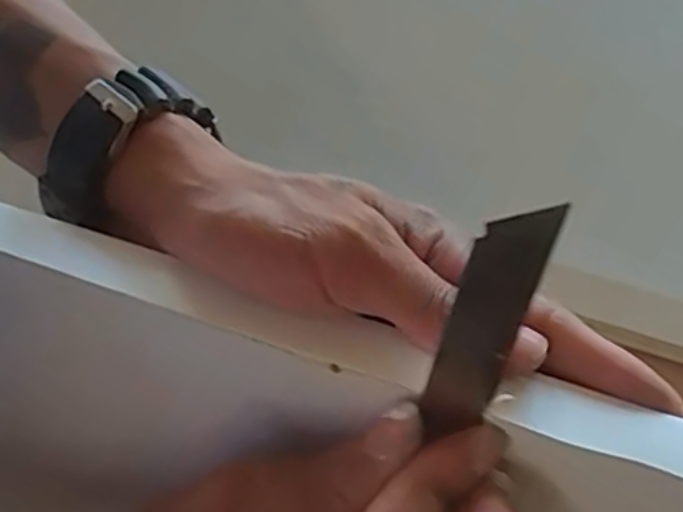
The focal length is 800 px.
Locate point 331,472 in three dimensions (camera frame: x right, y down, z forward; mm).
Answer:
(-3, 55, 202)

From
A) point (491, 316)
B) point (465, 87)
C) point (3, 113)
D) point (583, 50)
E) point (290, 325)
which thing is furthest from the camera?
point (465, 87)

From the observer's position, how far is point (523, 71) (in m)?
0.587

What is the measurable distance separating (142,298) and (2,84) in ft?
0.313

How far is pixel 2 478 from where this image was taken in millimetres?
333

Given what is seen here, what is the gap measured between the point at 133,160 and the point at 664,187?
1.497 feet

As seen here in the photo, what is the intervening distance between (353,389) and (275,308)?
0.099ft

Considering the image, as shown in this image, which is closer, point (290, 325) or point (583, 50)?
point (290, 325)

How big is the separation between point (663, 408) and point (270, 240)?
0.363 feet

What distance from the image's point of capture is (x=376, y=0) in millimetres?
619

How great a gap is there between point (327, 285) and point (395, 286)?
1.8 centimetres

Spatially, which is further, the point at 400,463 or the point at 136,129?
the point at 136,129

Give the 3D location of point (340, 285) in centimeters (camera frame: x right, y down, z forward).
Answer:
(0.0, 0.8, 20.7)

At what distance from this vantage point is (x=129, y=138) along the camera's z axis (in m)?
0.238

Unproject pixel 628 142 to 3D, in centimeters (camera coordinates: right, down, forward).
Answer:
(20.9, -8.3, 57.7)

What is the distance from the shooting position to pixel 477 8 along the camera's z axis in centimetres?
57.1

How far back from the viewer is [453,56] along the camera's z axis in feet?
2.000

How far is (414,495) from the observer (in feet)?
0.623

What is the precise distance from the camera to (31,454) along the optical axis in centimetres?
31.1

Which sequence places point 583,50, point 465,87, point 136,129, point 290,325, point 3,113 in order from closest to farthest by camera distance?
point 290,325 < point 136,129 < point 3,113 < point 583,50 < point 465,87

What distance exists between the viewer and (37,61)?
255mm

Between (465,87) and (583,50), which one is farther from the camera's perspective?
(465,87)

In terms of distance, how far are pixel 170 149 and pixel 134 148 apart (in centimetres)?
1.1
